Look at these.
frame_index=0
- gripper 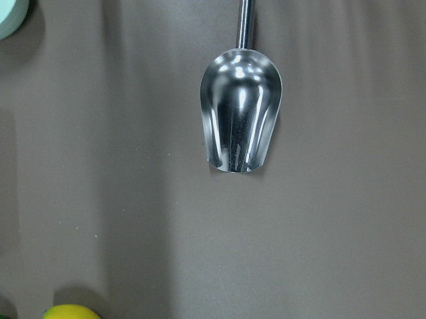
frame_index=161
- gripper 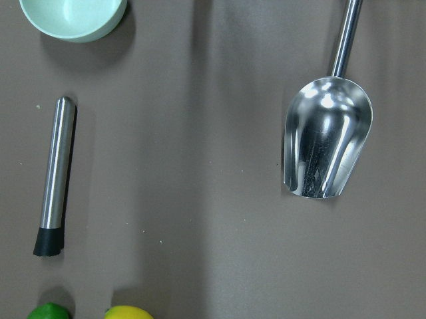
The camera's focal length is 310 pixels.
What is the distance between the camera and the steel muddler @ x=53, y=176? about 0.396 m
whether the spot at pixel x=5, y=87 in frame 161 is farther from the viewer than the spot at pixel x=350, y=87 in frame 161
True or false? true
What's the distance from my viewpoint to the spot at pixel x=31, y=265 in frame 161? about 0.414 m
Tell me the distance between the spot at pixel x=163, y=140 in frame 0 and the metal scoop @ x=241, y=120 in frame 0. about 0.105 m
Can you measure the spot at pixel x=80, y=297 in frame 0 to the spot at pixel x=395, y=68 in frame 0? about 0.497 m
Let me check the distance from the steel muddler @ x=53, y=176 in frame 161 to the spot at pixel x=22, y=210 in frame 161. about 0.075 m
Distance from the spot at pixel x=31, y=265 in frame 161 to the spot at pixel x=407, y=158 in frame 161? about 0.509 m
